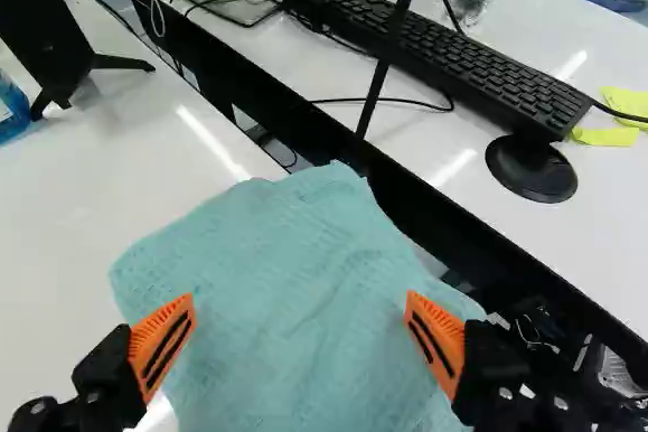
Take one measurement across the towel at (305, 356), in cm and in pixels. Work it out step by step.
Actual size ≈ 20.2 cm
Opposite edges: (177, 415), (453, 289)
Size in the image = sqrt((453 - 177)^2 + (415 - 289)^2) = 303 px
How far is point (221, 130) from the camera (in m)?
0.30
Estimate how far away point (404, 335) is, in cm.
17.6
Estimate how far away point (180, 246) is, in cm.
21.0
